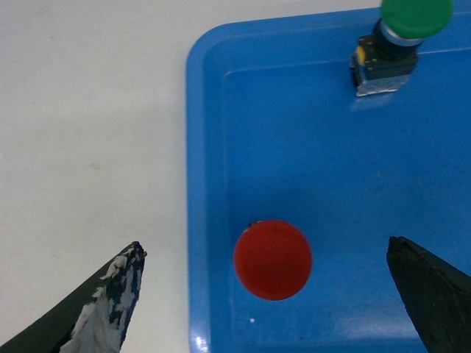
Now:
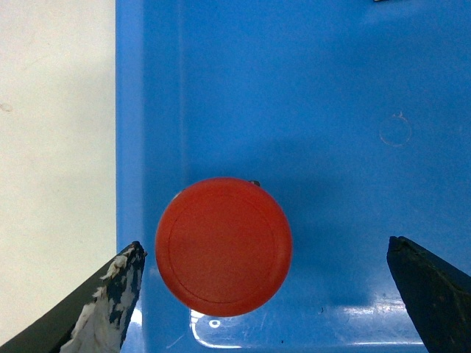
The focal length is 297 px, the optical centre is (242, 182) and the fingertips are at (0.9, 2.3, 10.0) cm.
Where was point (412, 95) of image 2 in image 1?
[385, 160]
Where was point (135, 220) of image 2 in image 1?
[200, 248]
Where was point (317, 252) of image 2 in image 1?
[324, 271]
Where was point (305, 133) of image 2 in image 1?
[314, 185]
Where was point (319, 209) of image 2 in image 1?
[325, 240]
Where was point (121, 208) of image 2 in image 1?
[191, 240]
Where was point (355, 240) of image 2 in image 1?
[351, 263]
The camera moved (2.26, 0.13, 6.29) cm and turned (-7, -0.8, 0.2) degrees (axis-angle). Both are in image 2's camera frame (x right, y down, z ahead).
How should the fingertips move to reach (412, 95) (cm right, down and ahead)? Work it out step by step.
Match in image 1: (385, 160)
Lens distortion: small
With the camera's turn undone = (385, 160) rotated by (7, 0.8, -0.2) degrees = (392, 122)
Shift in y = 122 - 95 = 27 px
Pixels from centre = 122 - 182 = -60 px
Depth = (focal length × move down - pixels from centre × move ahead) / shift = (297 × 0.13 - (-60) × 6.29) / 27 = (38.61 - (-377.4)) / 27 = 416.01 / 27 = 15.4 cm
Right of the camera = (x - centre x) × depth / focal length = (412 - 242) × 15.4 / 297 = 8.8 cm
Down from the camera = (y - centre y) × depth / focal length = (95 - 182) × 15.4 / 297 = -4.5 cm
Offset = (right, down, depth) - fingertips = (8.8, -4.5, 15.4) - (0.9, 2.3, 10.0) = (7.9, -6.8, 5.4) cm
Between the fingers? no
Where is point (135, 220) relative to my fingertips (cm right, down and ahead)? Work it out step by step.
Match in image 1: (200, 248)
Lens distortion: small
With the camera's turn undone = (200, 248) rotated by (7, 0.8, -0.2) degrees = (205, 211)
Shift in x = 205 - 135 = 70 px
Pixels from centre = 205 - 242 = -37 px
Depth = (focal length × move right - pixels from centre × move ahead) / shift = (297 × 2.26 - (-37) × 6.29) / 70 = (671.22 - (-232.73)) / 70 = 903.95 / 70 = 12.9 cm
Right of the camera = (x - centre x) × depth / focal length = (135 - 242) × 12.9 / 297 = -4.6 cm
Down from the camera = (y - centre y) × depth / focal length = (220 - 182) × 12.9 / 297 = 1.7 cm
Offset = (right, down, depth) - fingertips = (-4.6, 1.7, 12.9) - (0.9, 2.3, 10.0) = (-5.5, -0.6, 2.9) cm
Between the fingers? no
